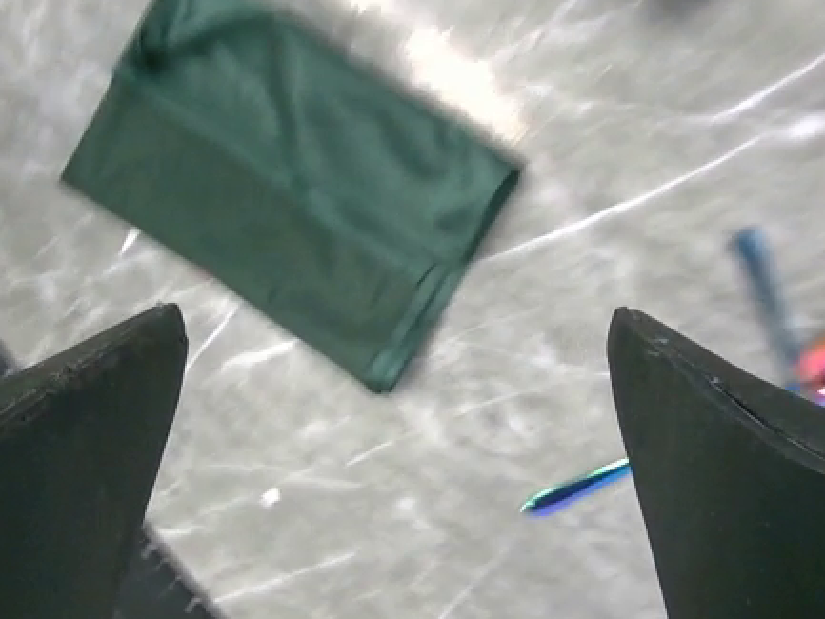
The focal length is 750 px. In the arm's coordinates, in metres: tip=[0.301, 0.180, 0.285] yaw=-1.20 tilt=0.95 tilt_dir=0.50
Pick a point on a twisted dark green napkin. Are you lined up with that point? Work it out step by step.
Twisted dark green napkin: pixel (275, 160)
Going straight down, the gripper lands at: (504, 298)
Error right in the picture ~ -0.132 m
Error up in the picture ~ 0.082 m
Picture right, in the arm's axes = (cos(yaw), sin(yaw)) = (cos(-1.20), sin(-1.20)) = (0.362, -0.932)
Picture up, in the arm's axes = (-sin(yaw), cos(yaw)) = (0.932, 0.362)
Move = error right * picture right + error up * picture up = -0.132 * (0.362, -0.932) + 0.082 * (0.932, 0.362) = (0.029, 0.153) m
Target = tip + move = (0.301, 0.180) + (0.029, 0.153) = (0.330, 0.333) m
Length of the move = sqrt(0.029**2 + 0.153**2) = 0.156 m
Lined up (within 0.02 m)? 0.156 >= 0.02, so no
